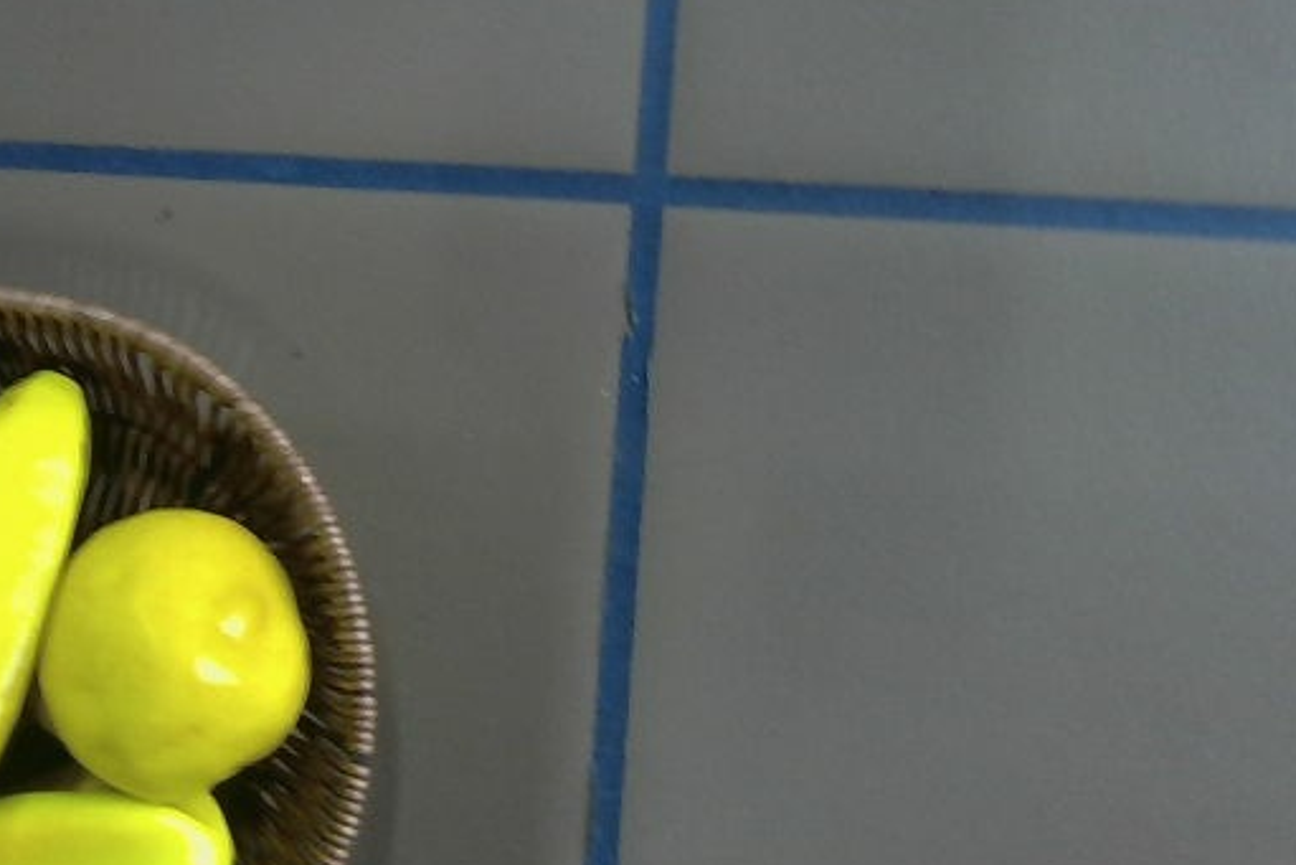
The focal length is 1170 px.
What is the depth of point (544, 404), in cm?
36.8
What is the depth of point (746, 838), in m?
0.350
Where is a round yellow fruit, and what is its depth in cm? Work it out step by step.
Location: (176, 643)
Edge pixels: (124, 518), (213, 786)
Span in pixels = sqrt((213 - 124)^2 + (786 - 518)^2) = 282 px
Physical span: about 7.5 cm
Depth = focal length * physical span / span in pixels = 1170 * 7.5 / 282 = 31.1 cm
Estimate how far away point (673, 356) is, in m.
0.364
